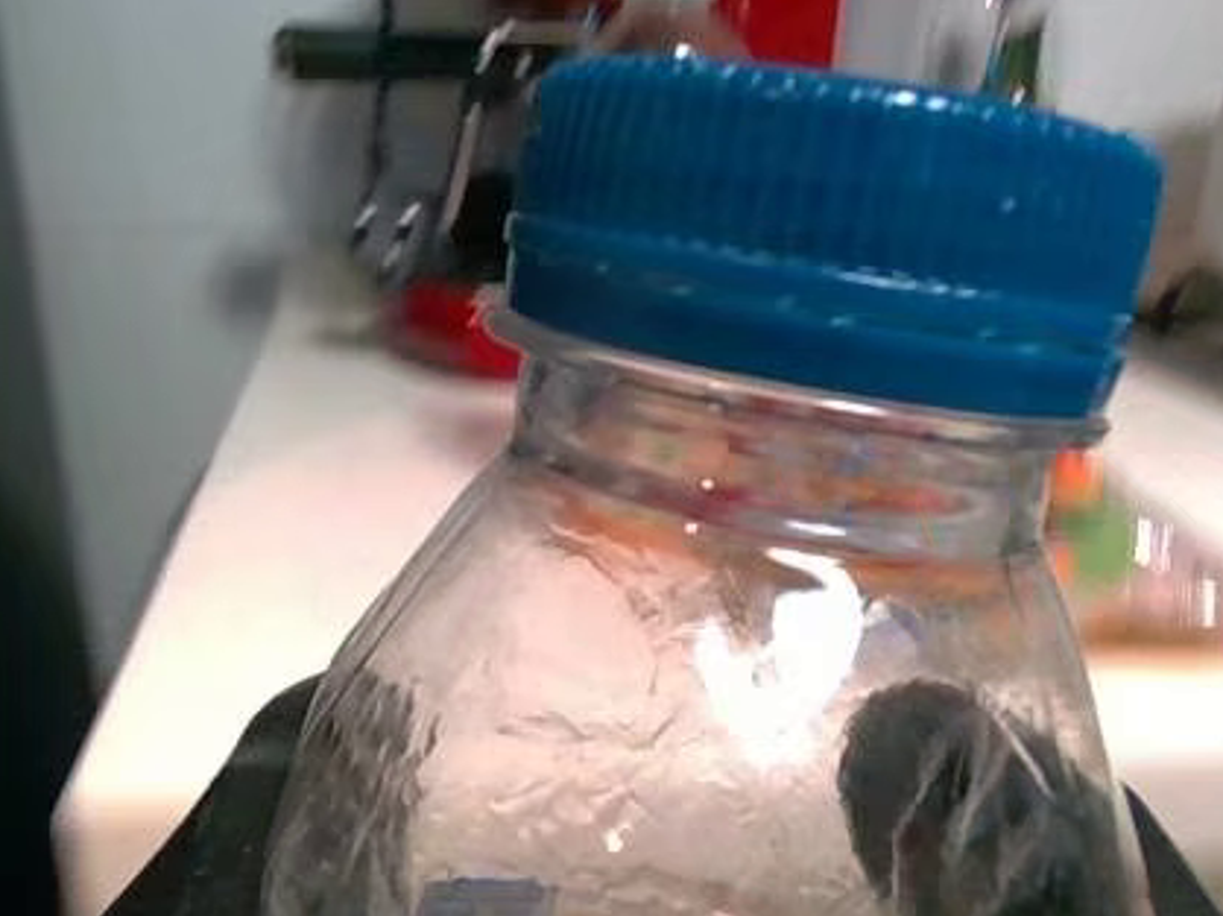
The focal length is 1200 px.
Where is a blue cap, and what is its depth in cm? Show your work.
Position in the image: (826, 218)
Opposite edges: (515, 181), (1139, 282)
Apparent size = √((1139 - 515)² + (282 - 181)²) = 632 px
Actual size ≈ 3.4 cm
Depth = focal length · actual size / apparent size = 1200 · 3.4 / 632 = 6.5 cm
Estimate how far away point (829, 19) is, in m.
0.520
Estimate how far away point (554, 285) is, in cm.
6.6
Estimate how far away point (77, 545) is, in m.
0.829
